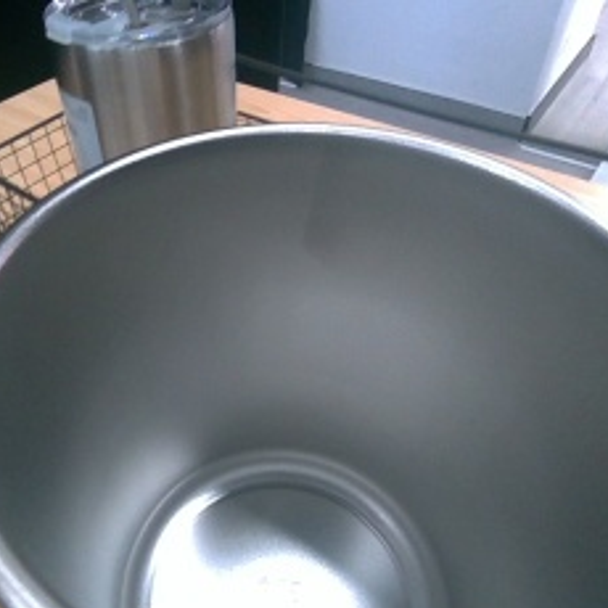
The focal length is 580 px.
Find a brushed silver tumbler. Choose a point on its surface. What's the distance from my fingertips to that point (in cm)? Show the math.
Where the fingertips would meet: at (295, 350), depth ≈ 11.2 cm
Brushed silver tumbler: at (144, 48), depth ≈ 24.0 cm
Forward = object depth − fingertip depth = 24.0 − 11.2 = 12.8 cm
Right of the fingertips ≈ -5.3 cm
Down from the fingertips ≈ -11.9 cm
Straight-line distance = √(forward² + right² + down²) = √(12.8² + (-5.3)² + (-11.9)²) = 18.3 cm
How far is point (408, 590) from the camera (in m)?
0.11
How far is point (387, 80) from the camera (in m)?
1.93
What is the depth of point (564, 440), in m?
0.09
